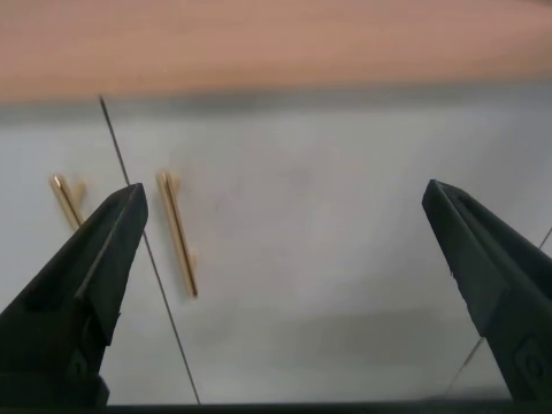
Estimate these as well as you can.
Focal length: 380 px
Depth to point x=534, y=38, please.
Point x=534, y=38 sits about 0.216 m away.
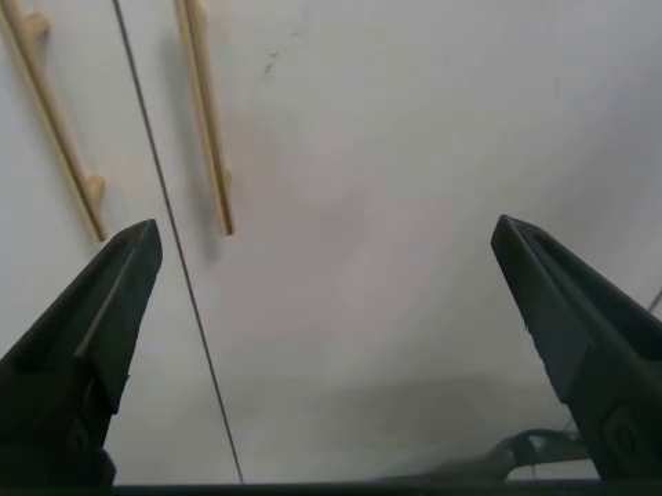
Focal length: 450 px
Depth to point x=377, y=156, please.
Point x=377, y=156 sits about 0.244 m away.
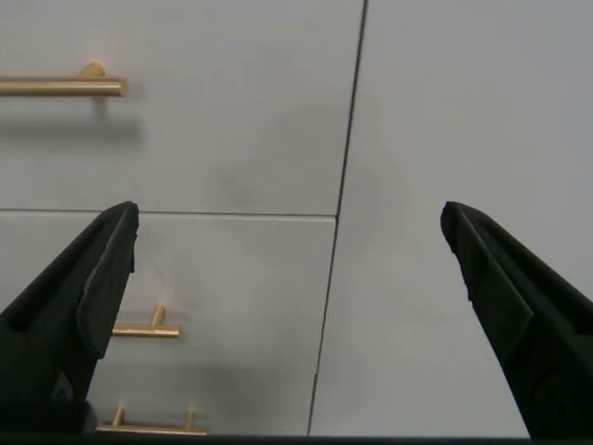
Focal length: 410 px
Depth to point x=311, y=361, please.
Point x=311, y=361 sits about 0.431 m away.
